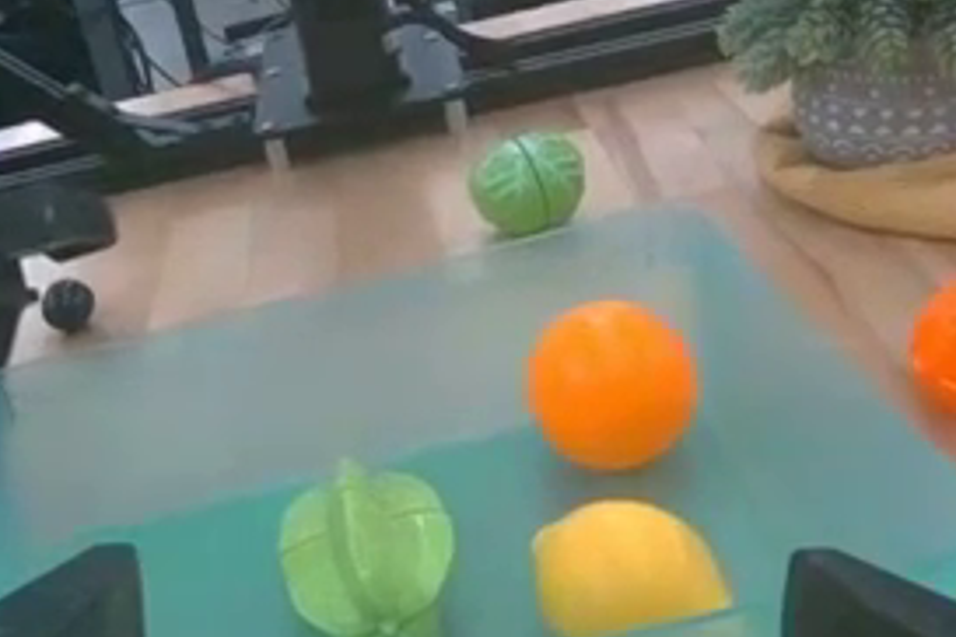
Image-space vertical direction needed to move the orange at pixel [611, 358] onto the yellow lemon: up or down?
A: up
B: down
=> B
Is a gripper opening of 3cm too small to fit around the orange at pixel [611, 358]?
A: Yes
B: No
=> A
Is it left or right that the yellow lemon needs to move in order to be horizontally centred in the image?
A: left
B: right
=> A
